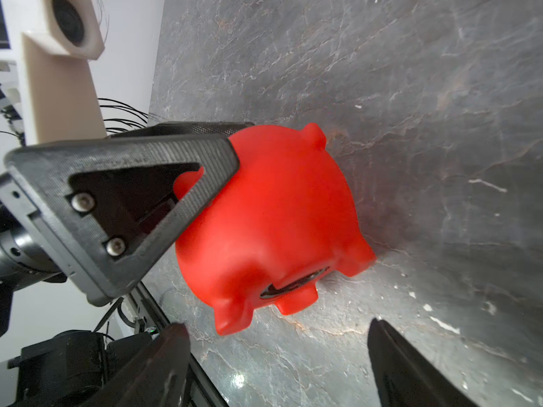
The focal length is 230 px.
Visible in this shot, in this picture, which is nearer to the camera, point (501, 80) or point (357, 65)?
point (501, 80)

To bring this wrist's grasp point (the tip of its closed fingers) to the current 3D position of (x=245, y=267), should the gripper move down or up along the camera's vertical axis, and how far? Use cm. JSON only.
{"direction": "up", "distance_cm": 2.5}

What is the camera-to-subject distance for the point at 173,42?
0.437 m

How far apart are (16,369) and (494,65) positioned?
46.5 cm

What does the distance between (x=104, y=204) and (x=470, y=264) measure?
179mm

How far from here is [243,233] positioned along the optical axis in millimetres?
97

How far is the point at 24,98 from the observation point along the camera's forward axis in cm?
11.1

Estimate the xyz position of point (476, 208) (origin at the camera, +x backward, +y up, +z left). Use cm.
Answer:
(-11.7, -0.3, -10.8)

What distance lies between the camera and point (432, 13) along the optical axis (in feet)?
0.451

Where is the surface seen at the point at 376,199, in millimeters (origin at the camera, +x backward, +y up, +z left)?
(-153, 2, -72)

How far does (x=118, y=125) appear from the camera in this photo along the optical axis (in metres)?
0.534

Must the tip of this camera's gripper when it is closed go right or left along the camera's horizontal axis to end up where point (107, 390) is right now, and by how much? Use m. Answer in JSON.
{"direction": "left", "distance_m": 0.048}

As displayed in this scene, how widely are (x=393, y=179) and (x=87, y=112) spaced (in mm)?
190

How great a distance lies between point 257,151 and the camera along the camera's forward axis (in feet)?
0.350

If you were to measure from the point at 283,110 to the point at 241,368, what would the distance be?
0.246m

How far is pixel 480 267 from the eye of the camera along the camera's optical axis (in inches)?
4.50

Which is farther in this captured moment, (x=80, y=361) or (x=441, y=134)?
(x=80, y=361)

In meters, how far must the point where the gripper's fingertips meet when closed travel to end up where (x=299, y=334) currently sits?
0.108

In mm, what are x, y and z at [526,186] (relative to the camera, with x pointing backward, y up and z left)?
(-105, 8, -122)

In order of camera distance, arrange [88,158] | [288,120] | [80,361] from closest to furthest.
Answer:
[88,158] < [288,120] < [80,361]

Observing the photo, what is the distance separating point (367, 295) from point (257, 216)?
0.104m

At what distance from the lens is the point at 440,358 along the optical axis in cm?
12.3

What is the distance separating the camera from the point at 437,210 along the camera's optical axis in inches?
5.08

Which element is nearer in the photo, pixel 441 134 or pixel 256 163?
pixel 256 163

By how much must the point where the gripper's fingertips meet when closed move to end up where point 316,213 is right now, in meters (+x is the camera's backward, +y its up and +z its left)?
(-0.010, 0.046, -0.018)

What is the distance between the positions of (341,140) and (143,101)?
1.810 ft

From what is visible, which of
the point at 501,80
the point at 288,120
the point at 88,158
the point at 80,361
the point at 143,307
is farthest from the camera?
the point at 143,307
